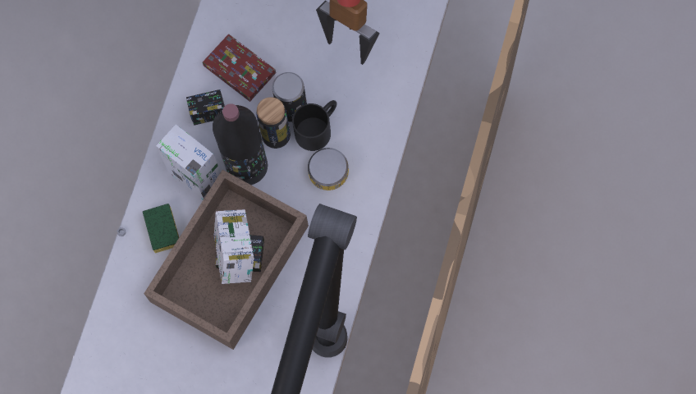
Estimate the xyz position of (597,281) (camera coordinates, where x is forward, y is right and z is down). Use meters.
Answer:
(3.420, 0.659, 0.225)

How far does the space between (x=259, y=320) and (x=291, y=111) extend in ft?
1.443

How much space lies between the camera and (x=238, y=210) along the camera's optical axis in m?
2.607

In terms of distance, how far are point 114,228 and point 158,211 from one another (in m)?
0.861

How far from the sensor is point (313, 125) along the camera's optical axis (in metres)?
2.752

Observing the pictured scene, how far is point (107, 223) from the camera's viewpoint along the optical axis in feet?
11.505

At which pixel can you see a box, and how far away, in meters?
(233, 246), 2.546 meters

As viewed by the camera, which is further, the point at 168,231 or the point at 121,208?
the point at 121,208

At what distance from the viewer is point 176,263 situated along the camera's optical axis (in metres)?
2.629

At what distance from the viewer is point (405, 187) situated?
3.516 m

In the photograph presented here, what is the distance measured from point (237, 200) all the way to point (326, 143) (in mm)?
223

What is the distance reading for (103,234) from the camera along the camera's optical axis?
3498 mm

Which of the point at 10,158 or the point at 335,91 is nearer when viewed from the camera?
the point at 335,91

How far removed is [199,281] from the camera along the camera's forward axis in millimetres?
2654

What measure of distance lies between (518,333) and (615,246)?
1.171 ft

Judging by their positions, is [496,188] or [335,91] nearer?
[335,91]

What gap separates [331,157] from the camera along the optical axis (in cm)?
269.6

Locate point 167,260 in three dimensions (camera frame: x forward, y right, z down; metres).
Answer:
(2.595, -0.362, 0.128)

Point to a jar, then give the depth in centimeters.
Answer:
[273,122], 260.3 centimeters
